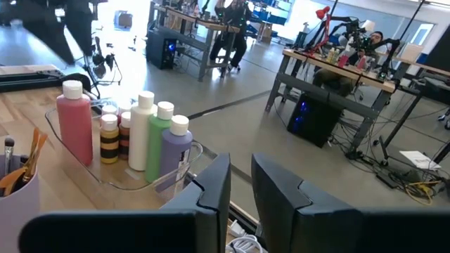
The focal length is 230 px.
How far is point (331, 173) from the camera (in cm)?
222.5
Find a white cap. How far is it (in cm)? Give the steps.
Pixel: (180, 120)
Edges: (177, 135), (181, 115)
Apparent span = √((181 - 177)² + (135 - 115)²) = 20 px
Physical span ≈ 3.2 cm
Depth = focal length · physical span / apparent span = 230 · 3.2 / 20 = 36.8 cm
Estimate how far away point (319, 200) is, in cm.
6.2
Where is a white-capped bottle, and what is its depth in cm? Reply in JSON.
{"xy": [144, 109], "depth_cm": 40.7}
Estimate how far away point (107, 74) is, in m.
2.464
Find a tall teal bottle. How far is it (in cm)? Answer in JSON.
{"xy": [159, 121], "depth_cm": 38.5}
